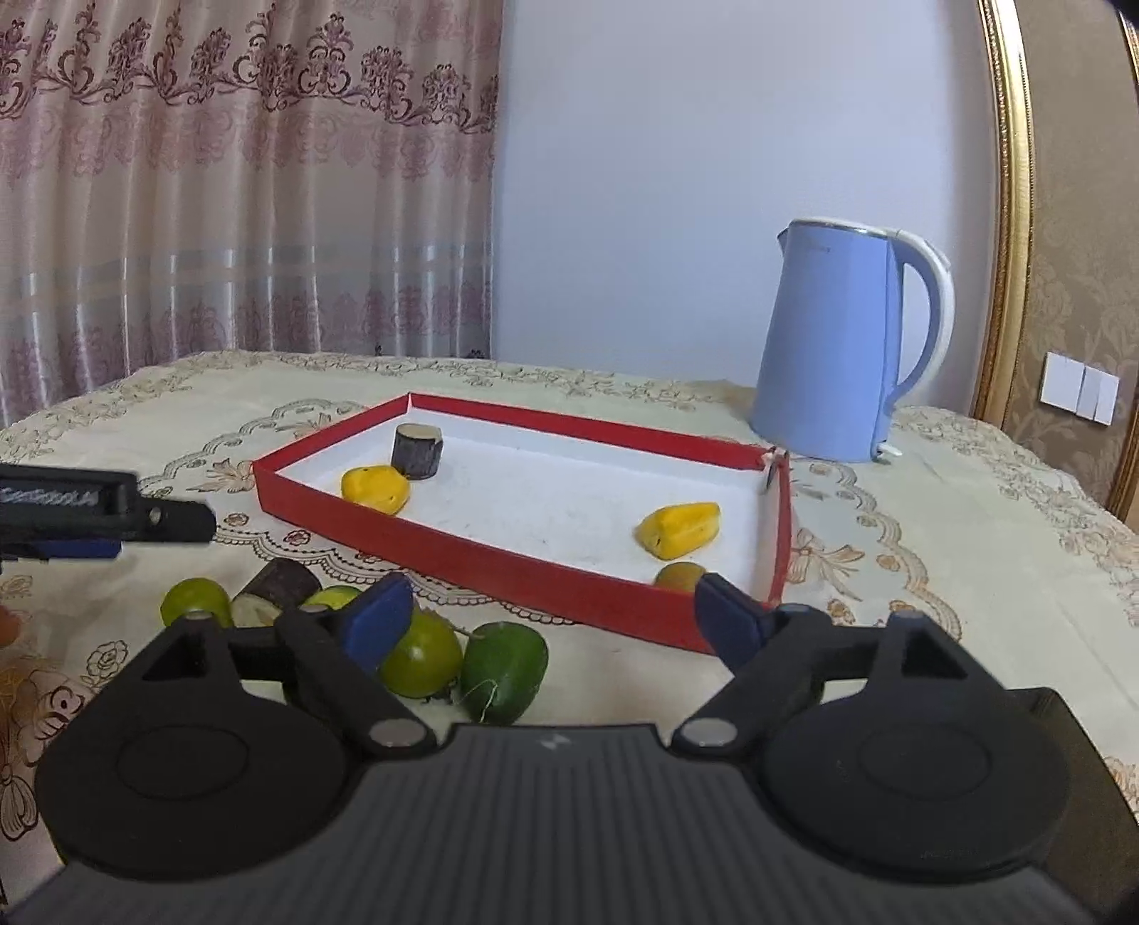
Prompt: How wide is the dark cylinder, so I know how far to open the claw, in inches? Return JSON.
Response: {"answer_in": 1.3}

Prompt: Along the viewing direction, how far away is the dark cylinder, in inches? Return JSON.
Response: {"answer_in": 14.0}

